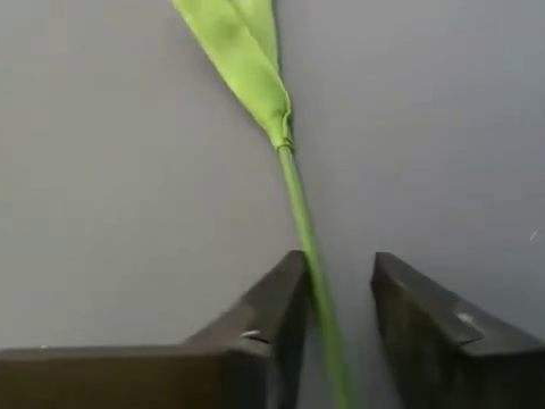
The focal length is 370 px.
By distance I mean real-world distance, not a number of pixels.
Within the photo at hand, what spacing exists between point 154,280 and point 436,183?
79 mm

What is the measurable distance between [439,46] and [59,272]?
0.419ft

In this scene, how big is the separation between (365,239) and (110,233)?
0.068m

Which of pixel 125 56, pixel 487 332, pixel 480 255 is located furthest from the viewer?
pixel 125 56

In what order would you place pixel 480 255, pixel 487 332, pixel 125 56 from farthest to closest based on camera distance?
1. pixel 125 56
2. pixel 480 255
3. pixel 487 332

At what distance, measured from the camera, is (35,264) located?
10.3 centimetres

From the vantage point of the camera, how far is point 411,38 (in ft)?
0.369

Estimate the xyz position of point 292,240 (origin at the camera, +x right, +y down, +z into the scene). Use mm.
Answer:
(5, 9, 96)

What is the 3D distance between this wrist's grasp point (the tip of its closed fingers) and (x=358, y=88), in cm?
5.5

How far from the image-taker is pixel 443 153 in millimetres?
98

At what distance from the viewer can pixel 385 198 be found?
3.79 inches

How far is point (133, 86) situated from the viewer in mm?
119

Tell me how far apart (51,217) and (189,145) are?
4.2 cm

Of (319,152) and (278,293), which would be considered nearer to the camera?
(278,293)

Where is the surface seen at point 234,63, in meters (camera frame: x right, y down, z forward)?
(-0.011, -0.041, 0.108)

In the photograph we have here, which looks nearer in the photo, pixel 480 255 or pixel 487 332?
pixel 487 332

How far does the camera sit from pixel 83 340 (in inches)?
3.73

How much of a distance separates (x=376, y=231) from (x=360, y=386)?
3.7cm

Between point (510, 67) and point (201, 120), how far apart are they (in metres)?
0.095

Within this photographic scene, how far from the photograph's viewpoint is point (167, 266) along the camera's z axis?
0.322 ft

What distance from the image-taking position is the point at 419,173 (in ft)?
0.320

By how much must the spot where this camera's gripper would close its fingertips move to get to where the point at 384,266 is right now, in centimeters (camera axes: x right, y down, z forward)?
(0.7, -0.5, -1.9)

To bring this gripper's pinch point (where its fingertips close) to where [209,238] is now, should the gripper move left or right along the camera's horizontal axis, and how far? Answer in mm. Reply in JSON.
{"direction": "left", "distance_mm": 37}

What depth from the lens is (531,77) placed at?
103 millimetres

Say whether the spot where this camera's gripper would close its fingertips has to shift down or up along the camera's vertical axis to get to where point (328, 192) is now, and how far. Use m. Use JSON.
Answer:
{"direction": "up", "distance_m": 0.023}

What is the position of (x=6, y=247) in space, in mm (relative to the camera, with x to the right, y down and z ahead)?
(-72, 12, 106)

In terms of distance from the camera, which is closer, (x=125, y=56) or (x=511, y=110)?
(x=511, y=110)
